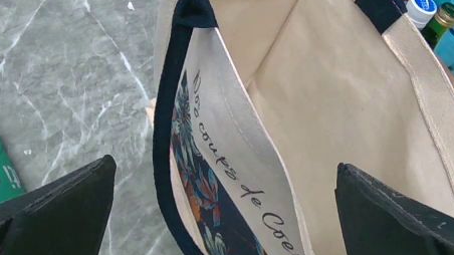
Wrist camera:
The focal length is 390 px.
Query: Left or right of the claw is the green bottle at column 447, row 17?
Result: Right, that's it.
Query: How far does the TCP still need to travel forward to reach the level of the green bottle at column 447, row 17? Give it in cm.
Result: The green bottle at column 447, row 17: 29.8 cm.
